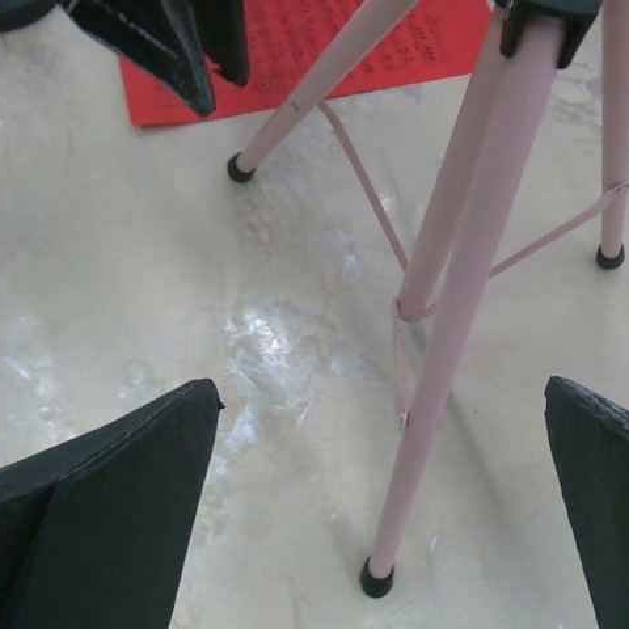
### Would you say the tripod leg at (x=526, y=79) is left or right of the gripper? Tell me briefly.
To center on the tripod leg at (x=526, y=79), the arm must translate right.

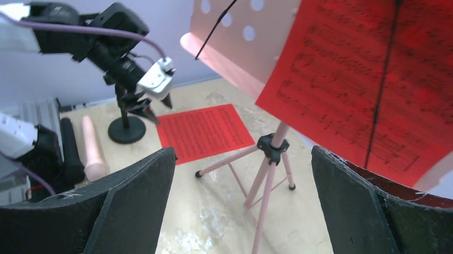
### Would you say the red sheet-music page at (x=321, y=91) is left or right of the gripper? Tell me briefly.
To center on the red sheet-music page at (x=321, y=91), the arm must translate right.

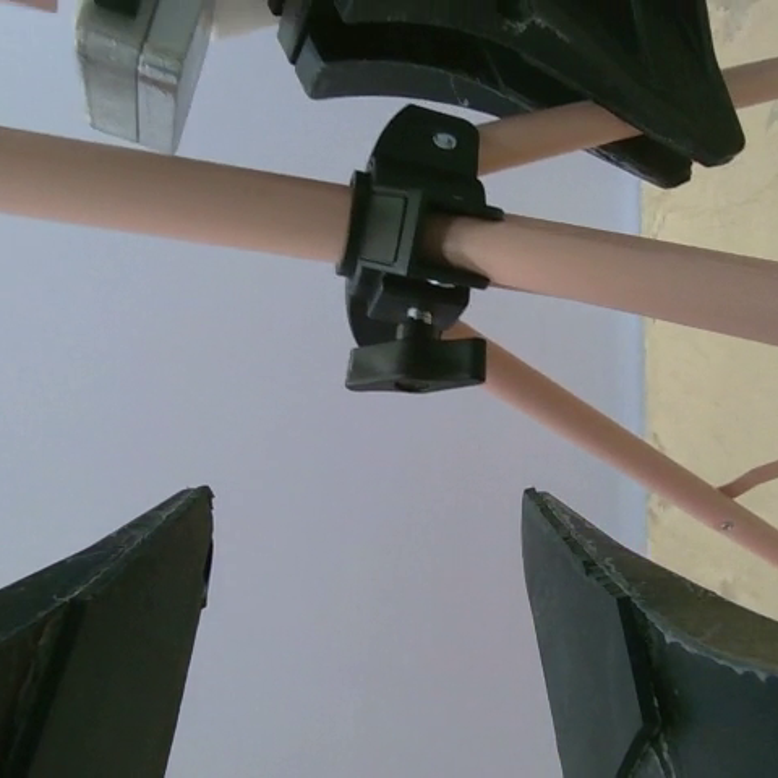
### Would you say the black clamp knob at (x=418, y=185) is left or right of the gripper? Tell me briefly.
To center on the black clamp knob at (x=418, y=185), the arm must translate right.

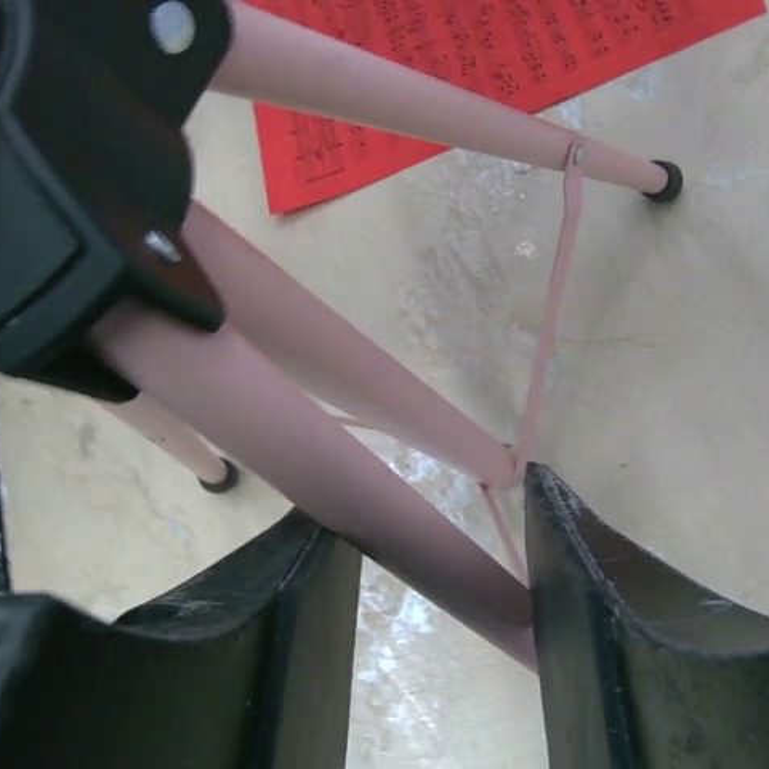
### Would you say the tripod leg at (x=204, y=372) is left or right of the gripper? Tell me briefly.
To center on the tripod leg at (x=204, y=372), the arm must translate left.

